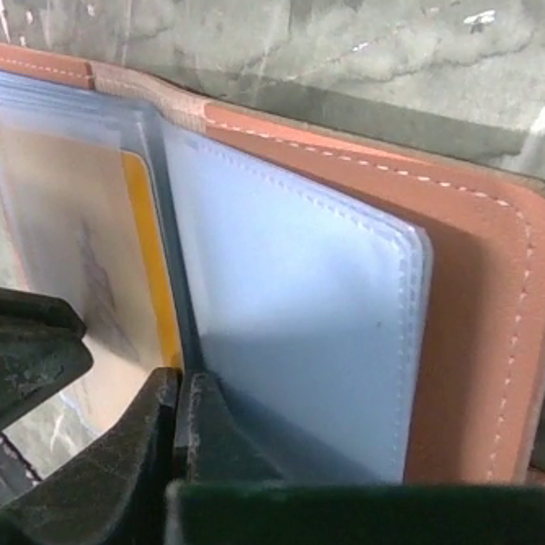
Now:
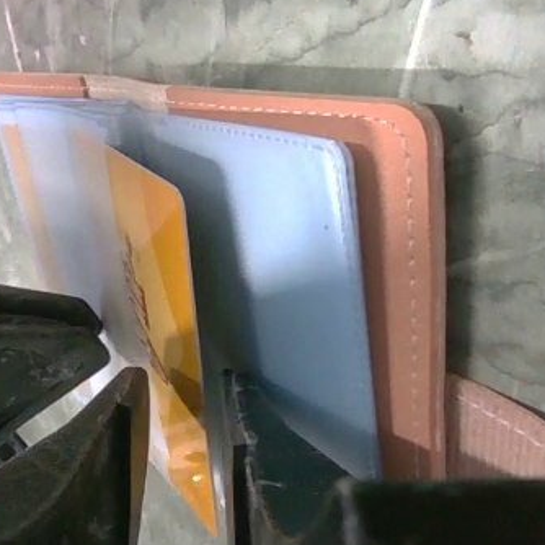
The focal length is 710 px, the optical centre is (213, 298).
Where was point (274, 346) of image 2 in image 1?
moved
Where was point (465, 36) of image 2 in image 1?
out of view
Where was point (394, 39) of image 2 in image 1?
[527, 82]
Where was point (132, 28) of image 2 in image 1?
[160, 8]
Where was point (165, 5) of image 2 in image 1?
out of view
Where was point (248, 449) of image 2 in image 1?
on the gripper
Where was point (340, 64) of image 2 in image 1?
[444, 98]
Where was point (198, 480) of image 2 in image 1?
hidden
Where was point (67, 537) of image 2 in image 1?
on the gripper
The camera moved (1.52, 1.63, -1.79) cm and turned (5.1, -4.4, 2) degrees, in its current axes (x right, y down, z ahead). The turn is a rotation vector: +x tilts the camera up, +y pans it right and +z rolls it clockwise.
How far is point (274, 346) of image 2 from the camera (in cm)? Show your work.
In image 1: it moved, so can't triangulate
Estimated depth ≈ 12.5 cm
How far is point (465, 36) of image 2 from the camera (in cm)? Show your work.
In image 1: out of view, so can't triangulate
Estimated depth ≈ 8.5 cm
